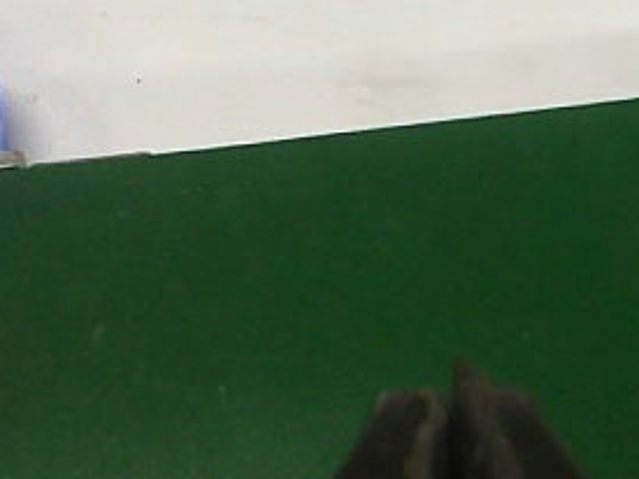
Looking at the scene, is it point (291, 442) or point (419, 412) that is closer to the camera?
point (419, 412)

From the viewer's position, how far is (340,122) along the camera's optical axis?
1.296ft

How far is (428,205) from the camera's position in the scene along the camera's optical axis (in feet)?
1.024

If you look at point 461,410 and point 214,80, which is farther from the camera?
point 214,80

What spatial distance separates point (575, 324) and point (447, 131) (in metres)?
0.067

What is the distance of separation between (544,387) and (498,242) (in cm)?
4.2

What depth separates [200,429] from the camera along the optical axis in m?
0.287

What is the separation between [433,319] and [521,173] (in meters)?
0.051

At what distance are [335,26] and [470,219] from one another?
13.2 cm

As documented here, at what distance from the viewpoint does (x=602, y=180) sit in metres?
0.315

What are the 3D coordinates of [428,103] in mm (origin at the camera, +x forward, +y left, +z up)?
(398, -38, 48)

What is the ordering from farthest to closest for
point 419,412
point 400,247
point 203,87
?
point 203,87
point 400,247
point 419,412

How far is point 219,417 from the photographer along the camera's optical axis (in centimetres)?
28.8

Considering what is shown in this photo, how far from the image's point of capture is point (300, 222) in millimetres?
311

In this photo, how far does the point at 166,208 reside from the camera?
313 mm

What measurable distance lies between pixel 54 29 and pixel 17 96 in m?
0.031

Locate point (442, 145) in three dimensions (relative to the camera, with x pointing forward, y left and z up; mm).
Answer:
(320, -35, 27)

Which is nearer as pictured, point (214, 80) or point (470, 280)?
point (470, 280)

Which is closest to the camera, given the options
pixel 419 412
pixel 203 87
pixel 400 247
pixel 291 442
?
pixel 419 412

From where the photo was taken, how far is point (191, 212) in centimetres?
31.3

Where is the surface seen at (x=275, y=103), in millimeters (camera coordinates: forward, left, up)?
(400, 15, 47)

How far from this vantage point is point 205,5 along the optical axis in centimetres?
42.1

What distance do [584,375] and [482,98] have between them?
138 millimetres
